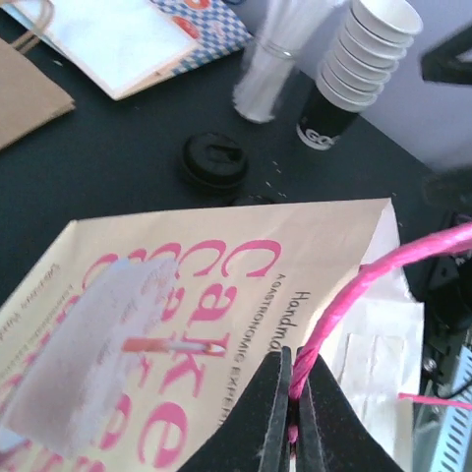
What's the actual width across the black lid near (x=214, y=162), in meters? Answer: Approximately 0.081 meters.
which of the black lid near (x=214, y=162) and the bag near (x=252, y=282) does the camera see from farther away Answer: The black lid.
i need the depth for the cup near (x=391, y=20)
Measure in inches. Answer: Approximately 17.6 inches.
